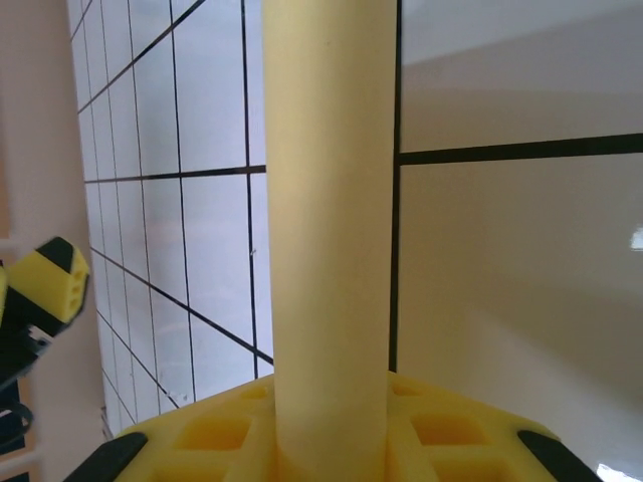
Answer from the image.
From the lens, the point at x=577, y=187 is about 4 in away.
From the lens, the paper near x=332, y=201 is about 2 in away.
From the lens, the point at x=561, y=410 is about 4 in away.
